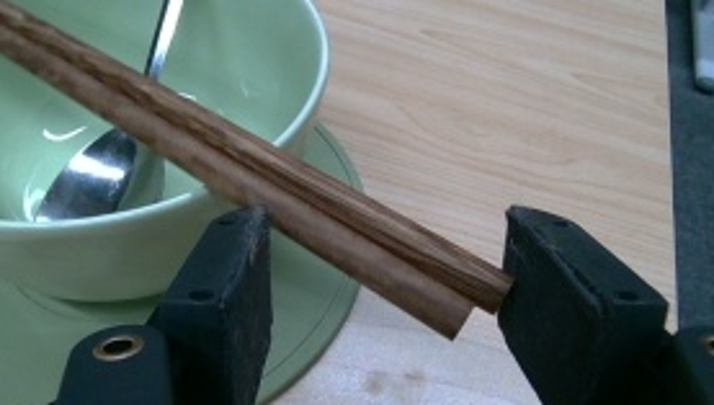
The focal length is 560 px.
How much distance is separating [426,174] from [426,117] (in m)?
0.034

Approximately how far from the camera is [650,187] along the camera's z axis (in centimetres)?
23.0

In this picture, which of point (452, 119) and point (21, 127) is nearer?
point (21, 127)

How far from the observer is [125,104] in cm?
11.2

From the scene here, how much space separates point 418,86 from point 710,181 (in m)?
1.165

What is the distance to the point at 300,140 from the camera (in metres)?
0.135

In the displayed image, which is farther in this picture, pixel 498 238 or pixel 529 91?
pixel 529 91

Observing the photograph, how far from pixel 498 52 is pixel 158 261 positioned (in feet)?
0.692

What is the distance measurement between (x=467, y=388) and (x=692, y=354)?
10.6 centimetres

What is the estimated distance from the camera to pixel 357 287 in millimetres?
179

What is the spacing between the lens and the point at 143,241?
11.4 cm

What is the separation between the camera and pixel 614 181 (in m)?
0.230

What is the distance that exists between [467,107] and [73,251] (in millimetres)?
183

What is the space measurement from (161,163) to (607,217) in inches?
6.42

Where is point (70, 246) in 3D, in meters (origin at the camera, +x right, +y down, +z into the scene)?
(-0.056, 0.009, 0.108)

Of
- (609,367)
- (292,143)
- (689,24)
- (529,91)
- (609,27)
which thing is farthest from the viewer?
(689,24)

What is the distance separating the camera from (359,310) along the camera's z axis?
0.178m

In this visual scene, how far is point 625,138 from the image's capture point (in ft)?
0.813

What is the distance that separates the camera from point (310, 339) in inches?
6.51

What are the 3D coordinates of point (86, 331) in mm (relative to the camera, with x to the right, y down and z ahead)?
(-78, 37, 158)

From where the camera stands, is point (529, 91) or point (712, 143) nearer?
point (529, 91)

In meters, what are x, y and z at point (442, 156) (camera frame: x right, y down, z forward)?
(0.034, -0.018, 0.229)

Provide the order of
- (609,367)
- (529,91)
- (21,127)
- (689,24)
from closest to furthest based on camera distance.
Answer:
(609,367), (21,127), (529,91), (689,24)
